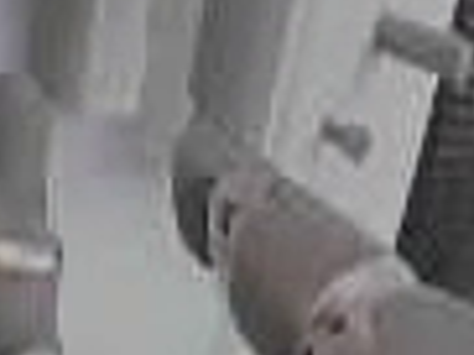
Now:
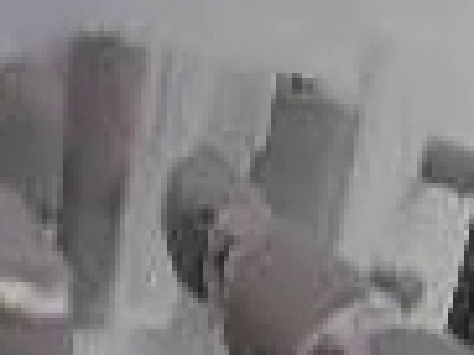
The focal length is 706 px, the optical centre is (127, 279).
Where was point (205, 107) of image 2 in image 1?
out of view
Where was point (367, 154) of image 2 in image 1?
[320, 10]
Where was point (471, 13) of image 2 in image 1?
out of view
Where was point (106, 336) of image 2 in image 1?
[76, 122]
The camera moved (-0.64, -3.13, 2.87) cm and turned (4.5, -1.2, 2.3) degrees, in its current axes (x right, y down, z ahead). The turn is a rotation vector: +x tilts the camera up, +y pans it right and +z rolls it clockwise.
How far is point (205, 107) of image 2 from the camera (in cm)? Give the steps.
Match in image 1: out of view, so can't triangulate
Estimated depth ≈ 17.4 cm
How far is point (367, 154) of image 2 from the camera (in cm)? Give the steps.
Match in image 1: (320, 10)
Lens distortion: too large to triangulate
Estimated depth ≈ 24.1 cm
